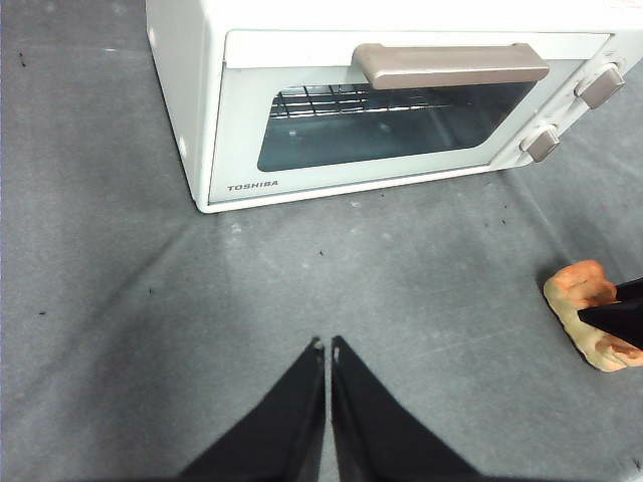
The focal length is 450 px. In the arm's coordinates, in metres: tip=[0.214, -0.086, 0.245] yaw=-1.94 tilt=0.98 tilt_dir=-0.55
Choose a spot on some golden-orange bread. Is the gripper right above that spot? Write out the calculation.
Golden-orange bread: pixel (579, 286)
Going straight down, the gripper lands at: (248, 460)
Error right in the image ≈ 0.289 m
Error up in the image ≈ 0.153 m
Image right, in the arm's axes = (cos(yaw), sin(yaw)) = (cos(-1.94), sin(-1.94)) = (-0.361, -0.933)
Image up, in the arm's axes = (-sin(yaw), cos(yaw)) = (0.933, -0.361)
Move = error right · image right + error up · image up = 0.289 · (-0.361, -0.933) + 0.153 · (0.933, -0.361) = (0.038, -0.325) m
Goal = tip + move = (0.214, -0.086) + (0.038, -0.325) = (0.252, -0.411) m
Length of the move = √(0.038² + (-0.325)²) = 0.327 m
Lined up (within 0.02 m)? 0.327 ≥ 0.02, so no
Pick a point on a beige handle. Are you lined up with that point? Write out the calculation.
Beige handle: pixel (392, 67)
Going straight down, the gripper lands at: (248, 460)
Error right in the image ≈ 0.044 m
Error up in the image ≈ 0.175 m
Image right, in the arm's axes = (cos(yaw), sin(yaw)) = (cos(-1.94), sin(-1.94)) = (-0.361, -0.933)
Image up, in the arm's axes = (-sin(yaw), cos(yaw)) = (0.933, -0.361)
Move = error right · image right + error up · image up = 0.044 · (-0.361, -0.933) + 0.175 · (0.933, -0.361) = (0.147, -0.104) m
Goal = tip + move = (0.214, -0.086) + (0.147, -0.104) = (0.361, -0.190) m
Length of the move = √(0.147² + (-0.104)²) = 0.180 m
Lined up (within 0.02 m)? 0.180 ≥ 0.02, so no
